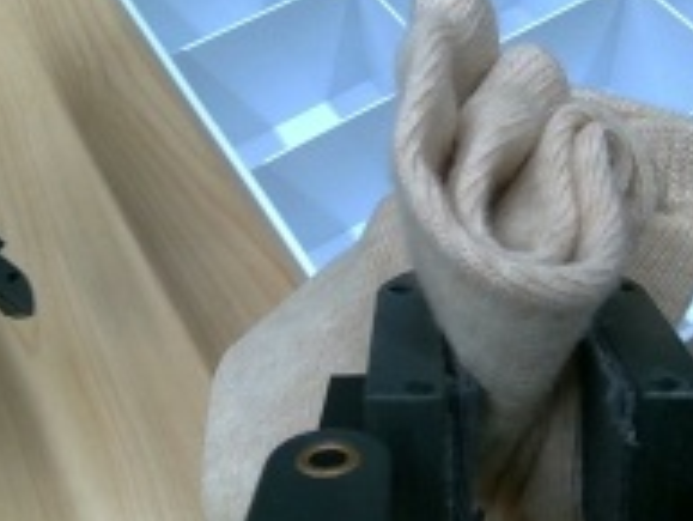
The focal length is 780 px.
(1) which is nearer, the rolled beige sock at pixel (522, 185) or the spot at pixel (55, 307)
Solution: the rolled beige sock at pixel (522, 185)
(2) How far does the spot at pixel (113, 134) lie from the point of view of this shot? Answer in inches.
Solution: 14 in
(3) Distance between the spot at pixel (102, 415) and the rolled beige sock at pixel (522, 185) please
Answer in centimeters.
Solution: 23 cm
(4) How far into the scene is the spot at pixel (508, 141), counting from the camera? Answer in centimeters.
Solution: 8 cm
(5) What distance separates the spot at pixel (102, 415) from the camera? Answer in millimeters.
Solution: 276 mm
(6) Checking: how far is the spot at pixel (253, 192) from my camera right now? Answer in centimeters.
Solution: 22 cm
